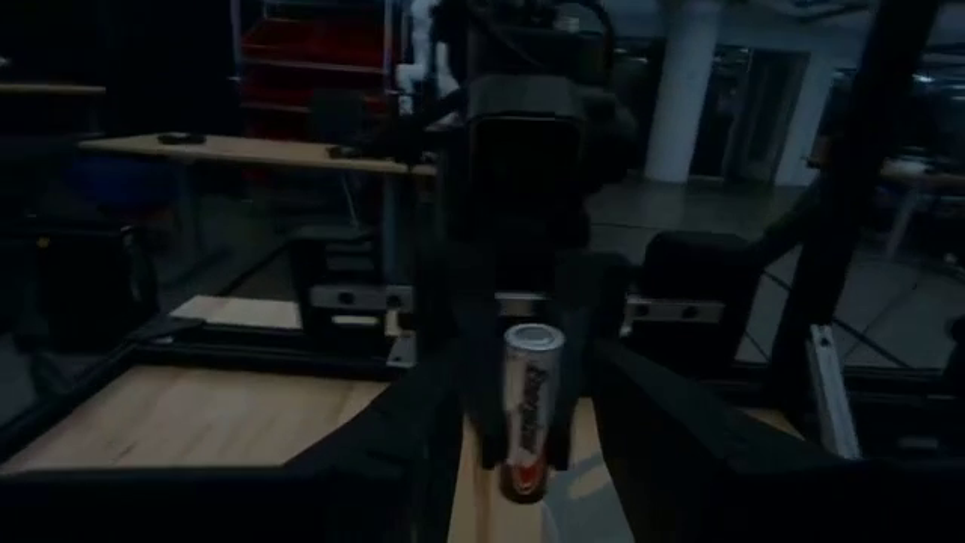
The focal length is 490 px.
Only counting the approach direction, the battery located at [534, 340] is forward of the fingertip plane by 1.1 centimeters.
To line the gripper up with the battery, it needs to move 0.2 centimeters right.
